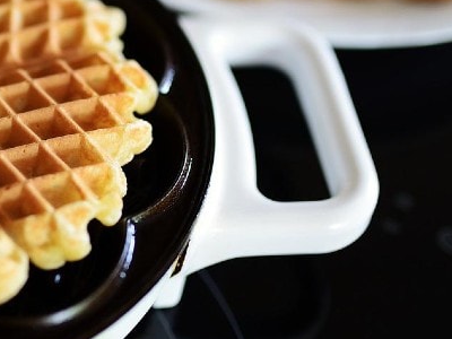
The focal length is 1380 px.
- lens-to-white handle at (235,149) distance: 0.473 m
